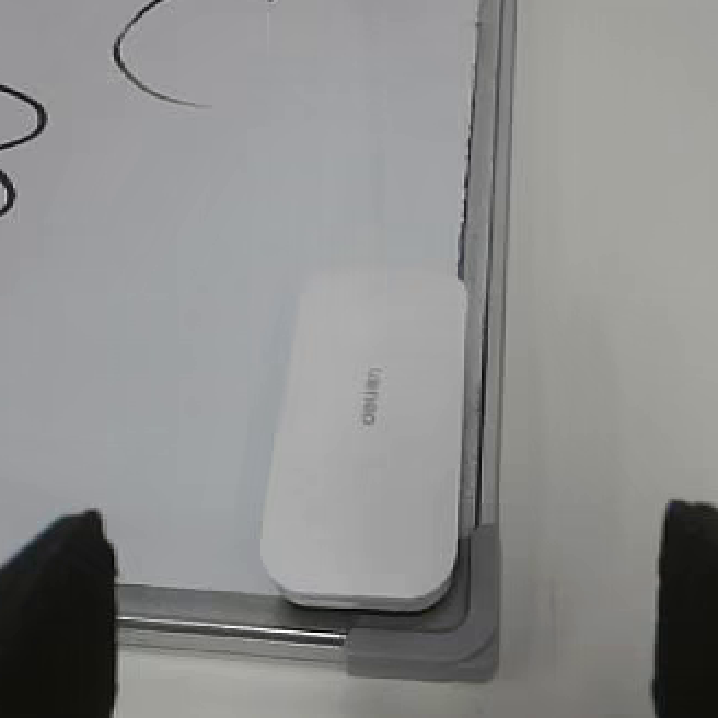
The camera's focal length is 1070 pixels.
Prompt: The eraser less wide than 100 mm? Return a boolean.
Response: true

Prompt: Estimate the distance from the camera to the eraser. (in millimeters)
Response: about 360 mm

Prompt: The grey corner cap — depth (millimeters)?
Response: about 322 mm

